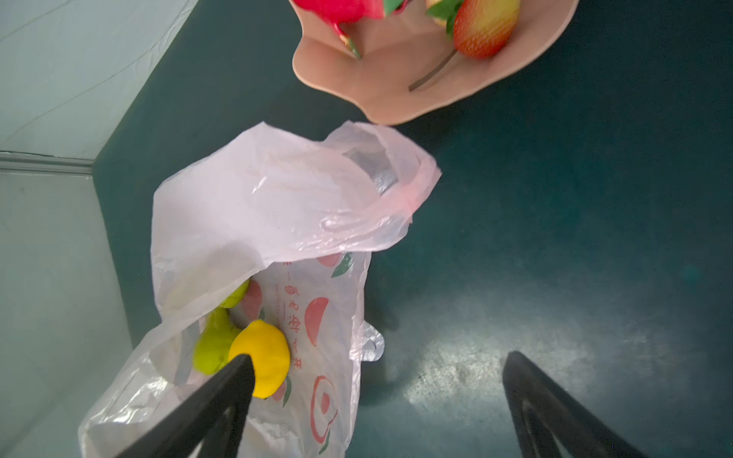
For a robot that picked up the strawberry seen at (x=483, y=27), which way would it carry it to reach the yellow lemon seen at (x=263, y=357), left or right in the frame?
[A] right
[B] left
B
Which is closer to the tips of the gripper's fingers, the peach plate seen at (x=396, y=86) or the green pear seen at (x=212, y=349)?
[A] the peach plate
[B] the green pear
A
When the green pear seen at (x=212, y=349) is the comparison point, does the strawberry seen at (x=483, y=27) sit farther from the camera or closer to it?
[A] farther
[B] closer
B
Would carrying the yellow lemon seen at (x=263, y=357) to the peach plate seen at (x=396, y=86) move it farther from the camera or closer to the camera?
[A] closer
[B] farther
A
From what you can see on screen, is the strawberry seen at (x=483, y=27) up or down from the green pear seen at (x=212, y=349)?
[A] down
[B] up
B
